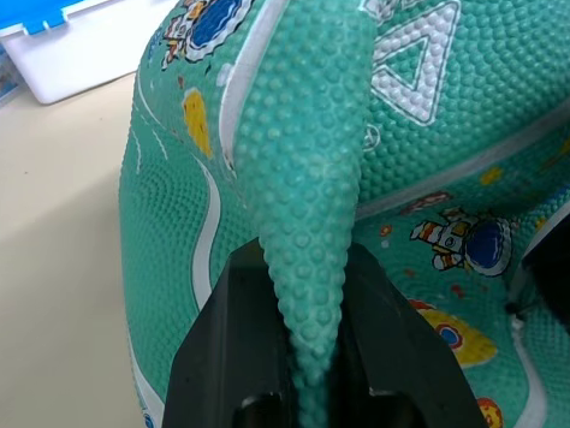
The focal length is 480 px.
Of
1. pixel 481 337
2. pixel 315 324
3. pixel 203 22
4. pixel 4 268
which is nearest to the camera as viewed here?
pixel 315 324

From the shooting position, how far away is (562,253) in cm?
11.5

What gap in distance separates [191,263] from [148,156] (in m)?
0.036

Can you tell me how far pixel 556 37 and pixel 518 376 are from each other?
7.9cm

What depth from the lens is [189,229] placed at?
116mm

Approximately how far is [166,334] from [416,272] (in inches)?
2.70

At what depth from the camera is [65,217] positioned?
0.861 ft

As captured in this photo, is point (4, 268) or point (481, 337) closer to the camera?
point (481, 337)

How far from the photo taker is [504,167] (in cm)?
11.5

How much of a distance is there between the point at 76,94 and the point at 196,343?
0.336 metres

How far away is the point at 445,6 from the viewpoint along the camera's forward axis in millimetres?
95

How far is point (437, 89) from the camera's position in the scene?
10.0 cm

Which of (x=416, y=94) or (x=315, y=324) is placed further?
(x=416, y=94)

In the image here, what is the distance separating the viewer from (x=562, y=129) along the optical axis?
0.388 ft

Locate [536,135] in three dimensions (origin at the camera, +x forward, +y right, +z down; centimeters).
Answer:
(11.5, 5.9, -1.9)

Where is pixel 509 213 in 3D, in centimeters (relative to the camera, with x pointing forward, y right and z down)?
(13.3, 6.0, 0.0)

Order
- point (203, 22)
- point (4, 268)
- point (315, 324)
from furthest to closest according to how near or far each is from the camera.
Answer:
point (4, 268) → point (203, 22) → point (315, 324)

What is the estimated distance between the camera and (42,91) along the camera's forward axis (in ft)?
1.085

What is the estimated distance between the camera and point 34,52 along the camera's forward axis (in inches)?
12.16

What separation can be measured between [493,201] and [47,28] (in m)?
0.296

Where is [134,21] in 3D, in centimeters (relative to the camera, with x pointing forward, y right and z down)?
(32.8, -10.8, -13.9)
